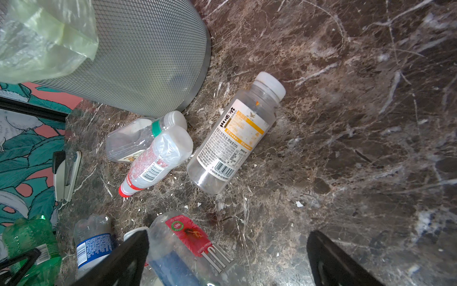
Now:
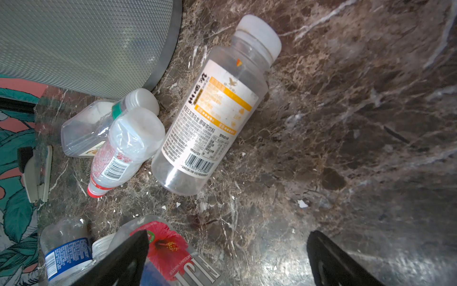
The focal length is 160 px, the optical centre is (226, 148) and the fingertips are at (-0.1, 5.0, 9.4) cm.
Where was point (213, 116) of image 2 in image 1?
[238, 136]
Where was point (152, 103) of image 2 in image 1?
[183, 122]
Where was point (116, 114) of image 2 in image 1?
[155, 129]
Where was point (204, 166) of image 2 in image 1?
[227, 172]
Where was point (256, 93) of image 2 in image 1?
[268, 122]
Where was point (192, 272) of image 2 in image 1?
[214, 253]
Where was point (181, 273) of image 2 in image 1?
[206, 253]
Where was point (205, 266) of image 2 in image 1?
[222, 251]
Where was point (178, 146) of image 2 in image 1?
[211, 156]
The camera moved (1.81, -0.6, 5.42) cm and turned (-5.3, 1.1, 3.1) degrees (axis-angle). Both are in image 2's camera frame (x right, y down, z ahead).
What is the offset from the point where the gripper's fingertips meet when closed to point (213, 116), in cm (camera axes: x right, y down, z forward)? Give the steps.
Same point in image 1: (238, 136)
Lens distortion: small
Without the rotation = (238, 136) rotated by (5.3, -1.1, -3.1) degrees = (234, 120)
Parallax in x = 234 - 213 = 21 px
Pixels from centre = 234 - 226 = 8 px
Depth = (focal length · move right - pixels from centre · move ahead) / parallax = (160 · 1.81 - 8 · 5.42) / 21 = (289.6 - 43.36) / 21 = 246.24 / 21 = 11.7 cm
Right of the camera ≈ -0.9 cm
Down from the camera ≈ -2.2 cm
Offset = (right, down, depth) - fingertips = (-0.9, -2.2, 11.7) - (-0.1, 5.0, 9.4) = (-0.8, -7.2, 2.3) cm
If I closed now, would that point be between the fingertips? no
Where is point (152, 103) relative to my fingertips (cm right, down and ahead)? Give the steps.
Same point in image 1: (183, 122)
Lens distortion: small
Without the rotation = (183, 122) rotated by (5.3, -1.1, -3.1) degrees = (177, 109)
Parallax in x = 177 - 152 = 25 px
Pixels from centre = 177 - 226 = -49 px
Depth = (focal length · move right - pixels from centre · move ahead) / parallax = (160 · 1.81 - (-49) · 5.42) / 25 = (289.6 - (-265.58)) / 25 = 555.18 / 25 = 22.2 cm
Right of the camera ≈ -10.3 cm
Down from the camera ≈ -5.9 cm
Offset = (right, down, depth) - fingertips = (-10.3, -5.9, 22.2) - (-0.1, 5.0, 9.4) = (-10.2, -10.9, 12.8) cm
If I closed now, would that point be between the fingertips? no
